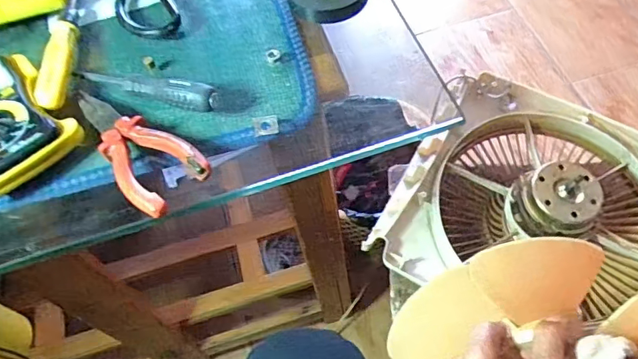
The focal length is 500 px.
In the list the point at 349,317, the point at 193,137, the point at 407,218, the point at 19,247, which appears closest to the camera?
the point at 19,247

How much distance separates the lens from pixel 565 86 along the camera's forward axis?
1236 millimetres

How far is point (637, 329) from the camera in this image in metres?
0.310

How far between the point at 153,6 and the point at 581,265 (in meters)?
0.417

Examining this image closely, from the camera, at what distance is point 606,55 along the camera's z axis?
1.297 metres

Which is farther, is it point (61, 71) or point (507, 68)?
point (507, 68)

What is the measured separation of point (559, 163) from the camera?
559 millimetres

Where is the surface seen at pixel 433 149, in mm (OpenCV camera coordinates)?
(154, -39, 659)

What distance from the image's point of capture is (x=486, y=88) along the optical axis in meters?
0.673

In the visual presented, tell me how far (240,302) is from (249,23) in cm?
51.0

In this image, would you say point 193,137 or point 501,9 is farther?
point 501,9

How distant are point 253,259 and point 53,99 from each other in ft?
1.752

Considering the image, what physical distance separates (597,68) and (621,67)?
2.28 inches

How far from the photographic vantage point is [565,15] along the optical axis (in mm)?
1395

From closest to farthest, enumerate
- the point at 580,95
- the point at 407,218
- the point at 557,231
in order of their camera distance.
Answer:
the point at 557,231 < the point at 407,218 < the point at 580,95

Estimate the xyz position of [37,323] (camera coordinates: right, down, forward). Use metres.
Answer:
(-0.449, 0.232, 0.821)

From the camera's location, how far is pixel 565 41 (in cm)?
135.0

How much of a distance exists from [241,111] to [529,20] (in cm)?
128.0

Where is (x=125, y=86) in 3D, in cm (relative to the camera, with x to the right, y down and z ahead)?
(-14.5, -7.0, 38.6)

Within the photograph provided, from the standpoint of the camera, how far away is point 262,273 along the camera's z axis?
0.871 metres

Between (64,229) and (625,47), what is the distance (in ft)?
4.703

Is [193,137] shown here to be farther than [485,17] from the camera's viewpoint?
No

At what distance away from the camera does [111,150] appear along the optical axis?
0.353 m
